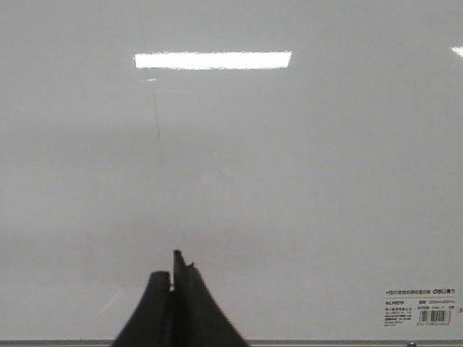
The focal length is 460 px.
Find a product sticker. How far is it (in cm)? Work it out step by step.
Location: (419, 309)
Opposite edges: (384, 307), (456, 307)
Apparent size = 456 − 384 = 72 px
Physical size ≈ 4.8 cm
Depth = focal length × physical size ÷ apparent size = 460 × 4.8 ÷ 72 = 30.7 cm
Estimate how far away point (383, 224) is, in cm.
30.4
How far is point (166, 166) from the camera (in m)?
0.30
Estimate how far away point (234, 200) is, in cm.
30.4
